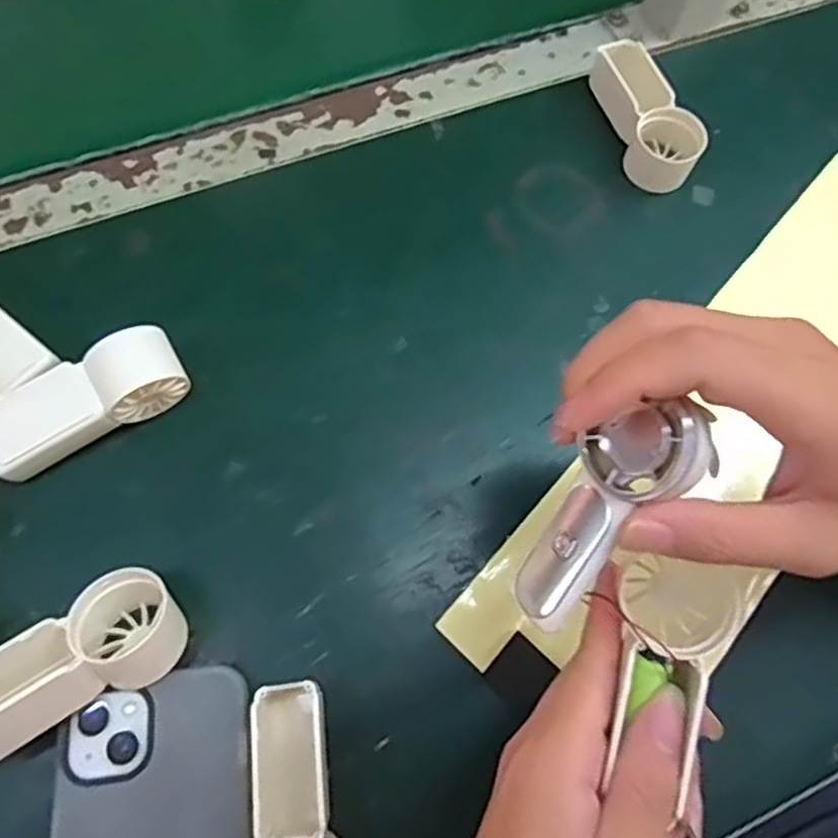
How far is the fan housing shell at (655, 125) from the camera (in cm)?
44.1
